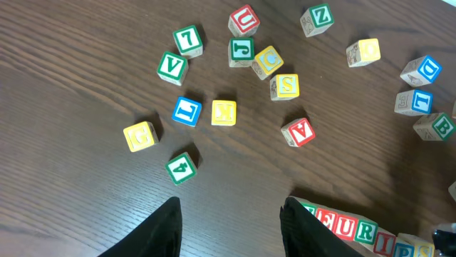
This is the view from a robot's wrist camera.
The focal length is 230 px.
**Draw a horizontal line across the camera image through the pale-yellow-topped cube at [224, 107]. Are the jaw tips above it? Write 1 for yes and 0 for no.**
0

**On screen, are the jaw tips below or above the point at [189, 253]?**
above

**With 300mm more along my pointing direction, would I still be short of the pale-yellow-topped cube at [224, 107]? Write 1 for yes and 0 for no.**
0

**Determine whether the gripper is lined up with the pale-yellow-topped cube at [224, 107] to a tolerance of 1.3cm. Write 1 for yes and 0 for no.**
0

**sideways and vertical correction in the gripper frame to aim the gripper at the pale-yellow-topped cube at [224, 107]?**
left by 7mm; down by 33mm

